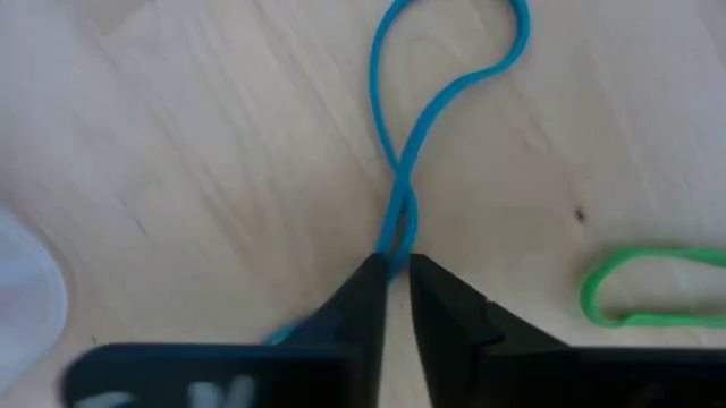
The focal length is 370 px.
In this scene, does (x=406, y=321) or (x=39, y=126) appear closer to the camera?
(x=406, y=321)

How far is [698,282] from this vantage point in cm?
10.2

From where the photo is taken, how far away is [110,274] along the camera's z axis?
11.3 cm

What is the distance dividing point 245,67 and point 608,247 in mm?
111

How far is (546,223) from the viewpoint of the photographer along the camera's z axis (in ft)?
0.333

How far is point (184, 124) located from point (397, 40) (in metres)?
0.063

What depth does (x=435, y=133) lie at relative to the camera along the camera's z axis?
0.099 m

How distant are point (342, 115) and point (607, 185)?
74mm

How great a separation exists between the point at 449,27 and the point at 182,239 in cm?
9.6

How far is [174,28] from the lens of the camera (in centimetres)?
9.8

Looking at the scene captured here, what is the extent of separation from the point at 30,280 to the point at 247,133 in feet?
0.283

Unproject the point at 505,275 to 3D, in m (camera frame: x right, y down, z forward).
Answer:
(0.040, 0.019, 0.105)

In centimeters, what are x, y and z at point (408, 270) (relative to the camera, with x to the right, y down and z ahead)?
(1.1, 1.6, 9.3)

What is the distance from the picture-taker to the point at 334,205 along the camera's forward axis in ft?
0.341

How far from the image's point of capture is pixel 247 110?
0.100m

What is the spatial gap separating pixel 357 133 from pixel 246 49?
3.7 cm

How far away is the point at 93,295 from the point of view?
0.114 metres

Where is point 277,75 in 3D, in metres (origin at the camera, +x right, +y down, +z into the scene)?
(-0.024, -0.036, 0.098)

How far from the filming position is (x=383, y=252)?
0.104m

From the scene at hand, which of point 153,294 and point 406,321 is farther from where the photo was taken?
point 153,294

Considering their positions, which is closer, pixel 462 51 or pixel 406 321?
pixel 406 321
